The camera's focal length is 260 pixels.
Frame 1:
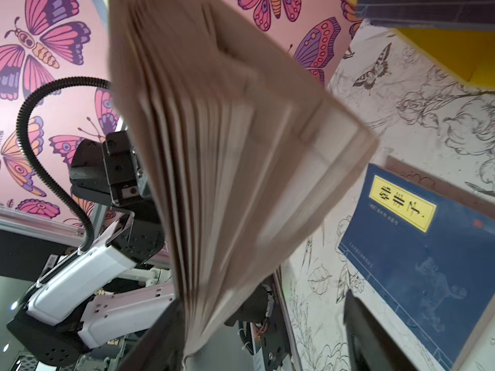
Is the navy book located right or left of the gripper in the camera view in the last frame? Right.
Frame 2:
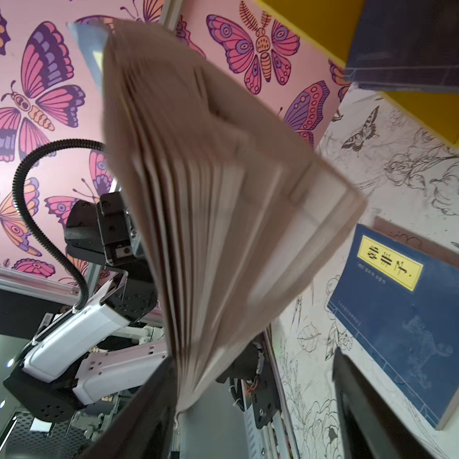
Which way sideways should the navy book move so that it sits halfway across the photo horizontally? Left.
